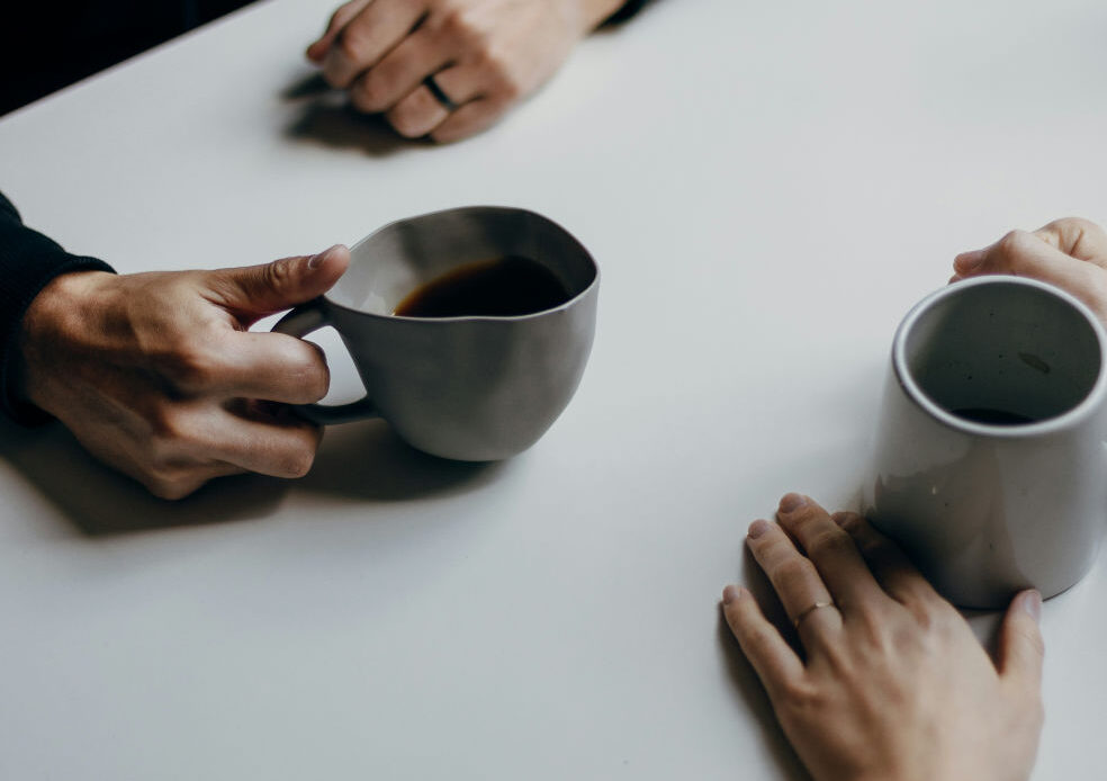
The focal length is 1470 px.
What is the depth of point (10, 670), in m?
0.577
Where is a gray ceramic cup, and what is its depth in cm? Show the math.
Position in the image: (458, 355)
Edge pixels: (276, 330), (593, 330)
Span in pixels = 593 - 276 = 317 px
Actual span ~ 12.5 cm
Depth = focal length * actual span / span in pixels = 1470 * 12.5 / 317 = 58.0 cm
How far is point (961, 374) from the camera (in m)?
0.570
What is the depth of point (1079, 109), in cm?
74.7
